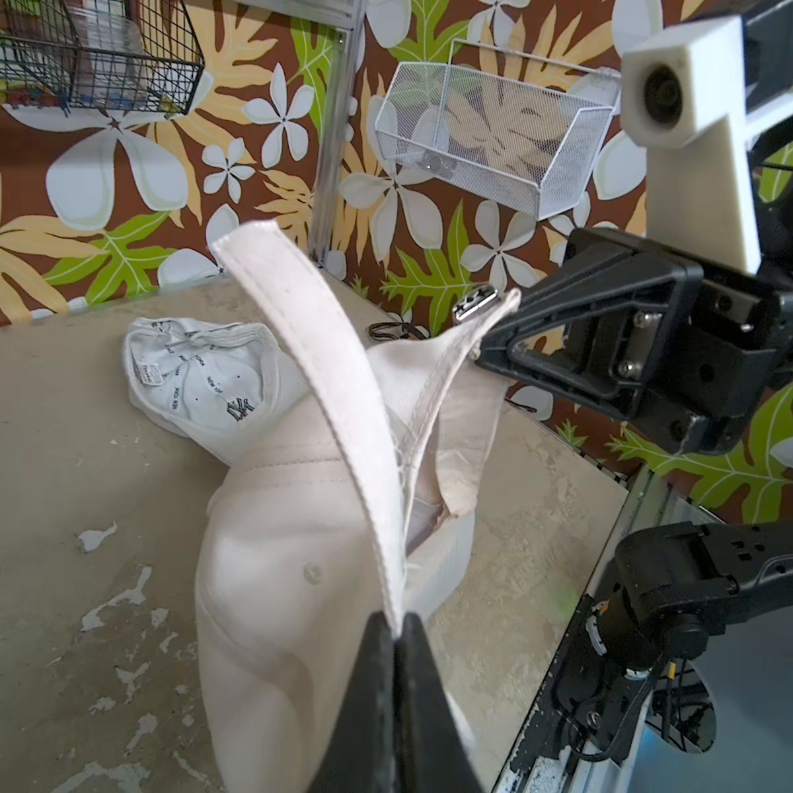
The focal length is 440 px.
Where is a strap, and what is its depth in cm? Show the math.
Location: (338, 384)
Endpoints: (252, 221), (404, 545)
Span in pixels = √((404 - 252)² + (545 - 221)²) = 358 px
Real span ≈ 6.4 cm
Distance = focal length · real span / span in pixels = 440 · 6.4 / 358 = 7.9 cm
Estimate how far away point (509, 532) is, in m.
0.536
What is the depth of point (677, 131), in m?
0.154
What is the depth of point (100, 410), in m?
0.511
